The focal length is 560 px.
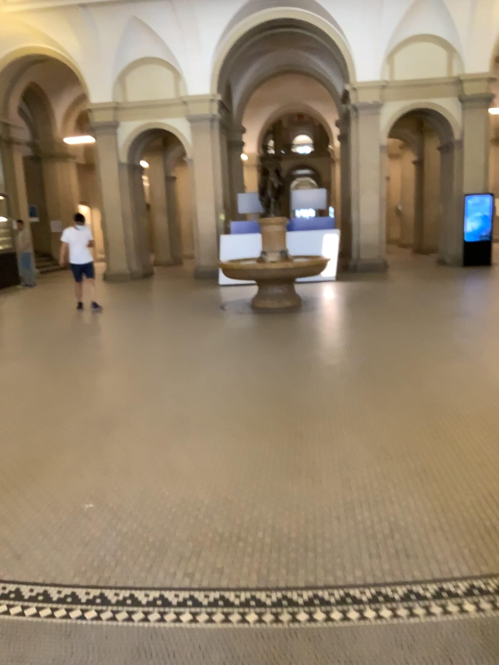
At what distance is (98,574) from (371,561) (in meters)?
1.16

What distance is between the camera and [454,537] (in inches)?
99.1

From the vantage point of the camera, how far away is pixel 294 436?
380 cm

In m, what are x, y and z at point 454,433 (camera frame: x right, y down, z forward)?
(1.34, 0.68, 3.69)

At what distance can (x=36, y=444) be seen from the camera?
386 cm

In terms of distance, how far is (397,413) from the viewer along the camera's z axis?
4.14 metres

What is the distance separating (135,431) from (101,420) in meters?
0.39

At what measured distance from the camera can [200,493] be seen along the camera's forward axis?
3055 millimetres

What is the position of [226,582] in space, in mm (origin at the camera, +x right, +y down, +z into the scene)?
(-99, 1024, 2283)

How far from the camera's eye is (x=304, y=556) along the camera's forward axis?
244cm

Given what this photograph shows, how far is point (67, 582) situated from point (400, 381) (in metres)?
3.30

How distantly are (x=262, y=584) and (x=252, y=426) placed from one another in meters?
1.79

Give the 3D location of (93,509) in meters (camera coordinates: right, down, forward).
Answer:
(-0.82, 0.94, 2.94)

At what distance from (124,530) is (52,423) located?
5.88 ft

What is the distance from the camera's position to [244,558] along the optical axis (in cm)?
244

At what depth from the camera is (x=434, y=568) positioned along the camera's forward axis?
231cm

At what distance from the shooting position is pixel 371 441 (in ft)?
12.0
